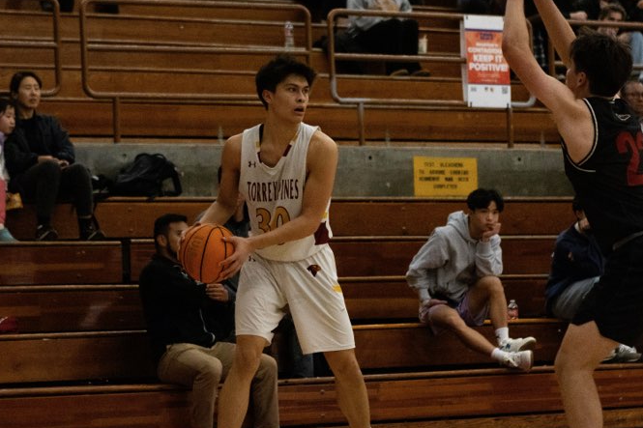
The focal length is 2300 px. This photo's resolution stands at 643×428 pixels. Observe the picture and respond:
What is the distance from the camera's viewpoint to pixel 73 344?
12.4m

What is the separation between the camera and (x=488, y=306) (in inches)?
539

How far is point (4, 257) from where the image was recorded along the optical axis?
528 inches

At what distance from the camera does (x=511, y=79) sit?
63.9 ft

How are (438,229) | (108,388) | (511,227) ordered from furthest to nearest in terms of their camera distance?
(511,227), (438,229), (108,388)

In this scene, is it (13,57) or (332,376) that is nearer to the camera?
(332,376)

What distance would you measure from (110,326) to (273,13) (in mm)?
8175

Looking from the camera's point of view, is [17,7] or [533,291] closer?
[533,291]

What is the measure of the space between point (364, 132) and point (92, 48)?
2156mm

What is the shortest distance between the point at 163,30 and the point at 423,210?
164 inches

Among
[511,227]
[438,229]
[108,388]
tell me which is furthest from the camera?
[511,227]

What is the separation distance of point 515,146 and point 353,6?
1.99 meters

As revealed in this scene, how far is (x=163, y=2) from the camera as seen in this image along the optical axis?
16586 mm

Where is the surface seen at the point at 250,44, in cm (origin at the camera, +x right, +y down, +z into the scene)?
(-60, -144, 1958)

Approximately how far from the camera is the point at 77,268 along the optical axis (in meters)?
13.6

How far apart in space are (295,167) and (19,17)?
26.9 ft

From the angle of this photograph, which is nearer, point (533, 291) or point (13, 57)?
point (533, 291)

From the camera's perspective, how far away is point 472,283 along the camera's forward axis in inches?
543

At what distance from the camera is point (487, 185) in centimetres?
1724

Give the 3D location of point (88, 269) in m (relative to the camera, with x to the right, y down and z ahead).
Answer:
(-1.38, 0.33, 13.61)

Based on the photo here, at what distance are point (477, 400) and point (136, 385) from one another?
1995 millimetres

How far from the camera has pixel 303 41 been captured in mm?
20064

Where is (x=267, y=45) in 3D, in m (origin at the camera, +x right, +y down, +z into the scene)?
(-0.46, -1.44, 19.61)
